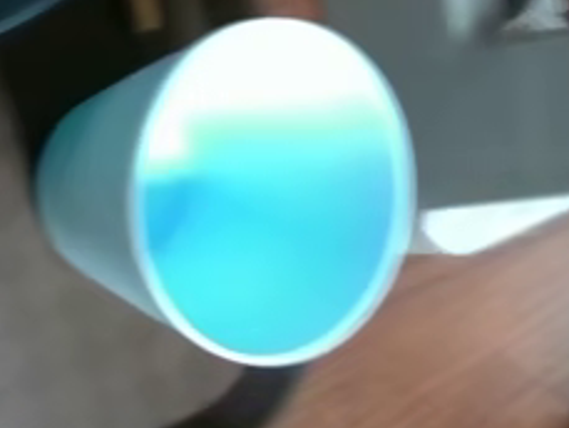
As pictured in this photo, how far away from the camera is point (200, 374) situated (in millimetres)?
269

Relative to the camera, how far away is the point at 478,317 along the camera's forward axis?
0.352 m

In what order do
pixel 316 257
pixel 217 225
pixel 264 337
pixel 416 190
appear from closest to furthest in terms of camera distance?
pixel 264 337
pixel 316 257
pixel 217 225
pixel 416 190

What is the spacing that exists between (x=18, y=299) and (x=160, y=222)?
0.051 m

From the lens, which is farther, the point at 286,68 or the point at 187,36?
the point at 187,36

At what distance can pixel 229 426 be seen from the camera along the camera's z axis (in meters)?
0.270

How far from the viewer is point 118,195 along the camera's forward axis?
16.3 centimetres

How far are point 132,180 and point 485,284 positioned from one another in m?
0.229

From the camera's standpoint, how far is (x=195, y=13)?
259mm

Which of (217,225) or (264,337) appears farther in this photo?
(217,225)

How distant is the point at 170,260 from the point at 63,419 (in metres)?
0.059

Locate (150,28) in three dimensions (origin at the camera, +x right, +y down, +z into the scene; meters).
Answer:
(-0.042, -0.057, 0.248)

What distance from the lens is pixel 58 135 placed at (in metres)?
0.220

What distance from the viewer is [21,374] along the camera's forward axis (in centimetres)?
23.1

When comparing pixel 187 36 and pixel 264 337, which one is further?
pixel 187 36

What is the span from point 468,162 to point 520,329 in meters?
0.133

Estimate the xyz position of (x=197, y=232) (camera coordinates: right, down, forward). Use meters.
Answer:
(-0.028, 0.006, 0.247)

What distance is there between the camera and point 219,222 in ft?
0.796

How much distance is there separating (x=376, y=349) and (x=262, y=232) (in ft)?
0.357

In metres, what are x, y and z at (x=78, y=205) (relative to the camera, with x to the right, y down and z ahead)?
(-0.050, -0.002, 0.191)

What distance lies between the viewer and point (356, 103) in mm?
199

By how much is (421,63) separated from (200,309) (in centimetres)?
11.5

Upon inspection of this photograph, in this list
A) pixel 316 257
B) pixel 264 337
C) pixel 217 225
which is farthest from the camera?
pixel 217 225
